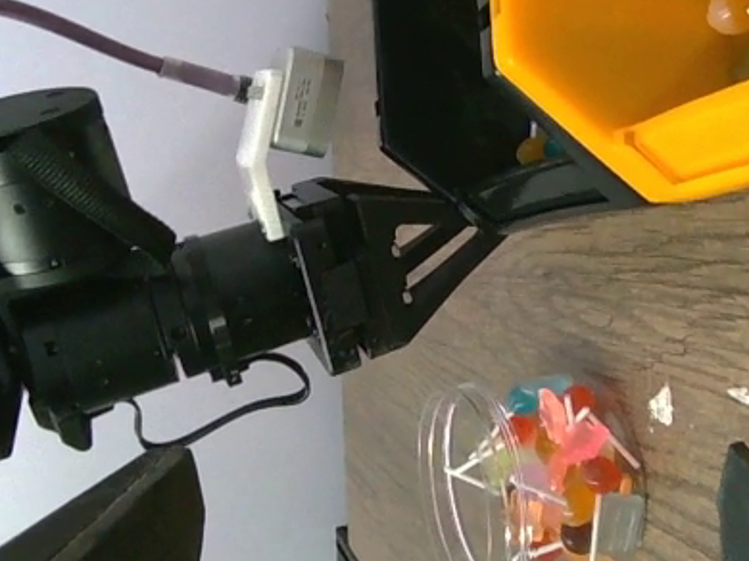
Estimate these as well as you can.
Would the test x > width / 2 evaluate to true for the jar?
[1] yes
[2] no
1
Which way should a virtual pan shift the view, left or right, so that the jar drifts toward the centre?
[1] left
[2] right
2
